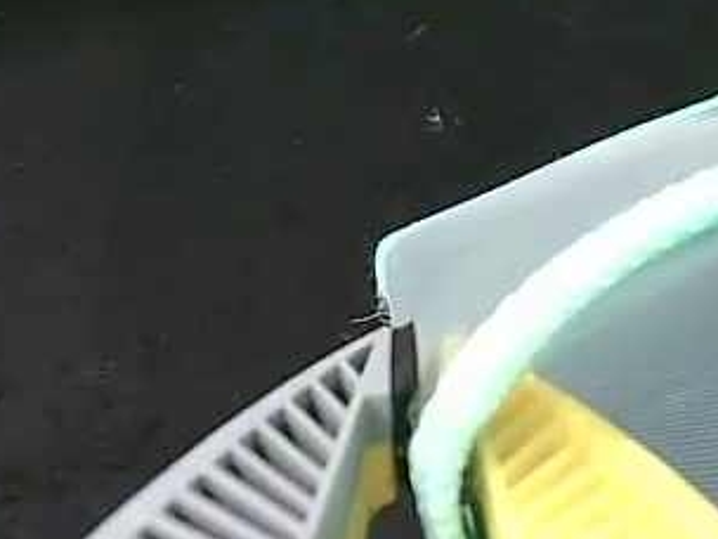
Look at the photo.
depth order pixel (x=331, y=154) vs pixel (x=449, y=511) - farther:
pixel (x=331, y=154)
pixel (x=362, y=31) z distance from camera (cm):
37.6
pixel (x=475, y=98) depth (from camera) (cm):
35.0
